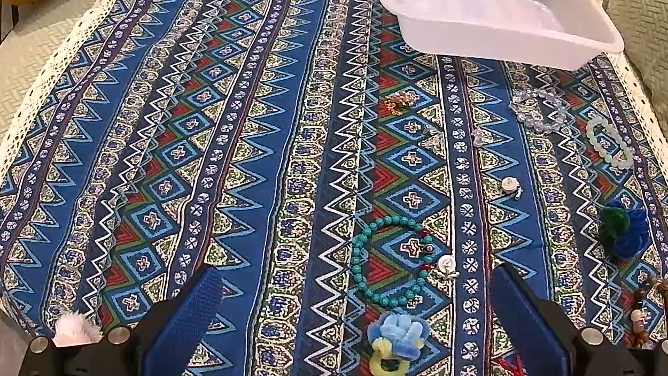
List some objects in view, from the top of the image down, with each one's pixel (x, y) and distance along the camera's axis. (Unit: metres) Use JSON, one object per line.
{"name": "clear bead bracelet", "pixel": [539, 124], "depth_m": 0.272}
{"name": "small white round charm", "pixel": [510, 185], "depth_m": 0.239}
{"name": "turquoise bead bracelet", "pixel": [359, 254], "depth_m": 0.221}
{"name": "small white round charm", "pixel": [446, 264], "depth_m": 0.211}
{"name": "blue fluffy flower", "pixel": [406, 335], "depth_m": 0.172}

